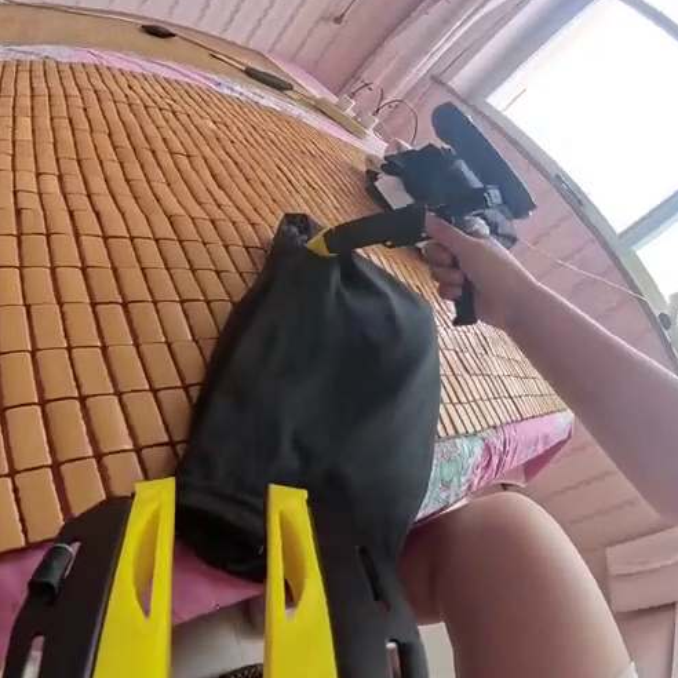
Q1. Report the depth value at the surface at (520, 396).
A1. ~0.691 m

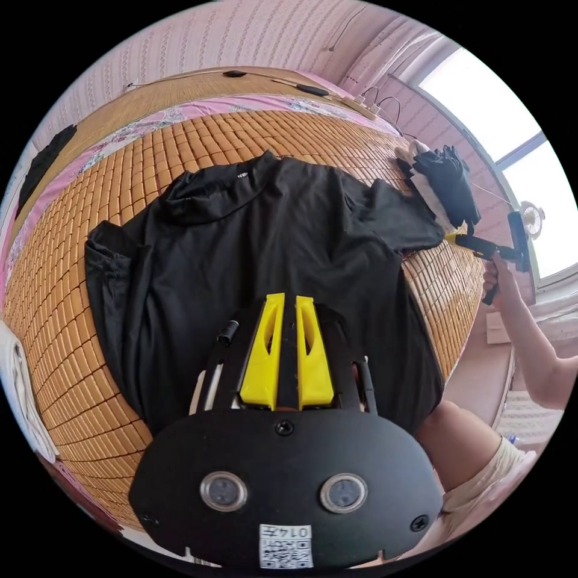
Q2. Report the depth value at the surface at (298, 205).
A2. ~0.238 m

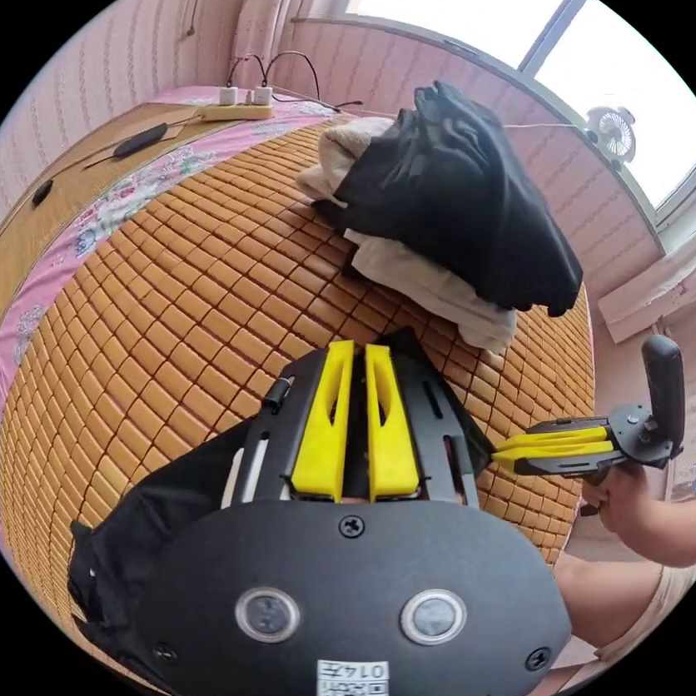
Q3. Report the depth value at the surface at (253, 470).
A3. ~0.065 m

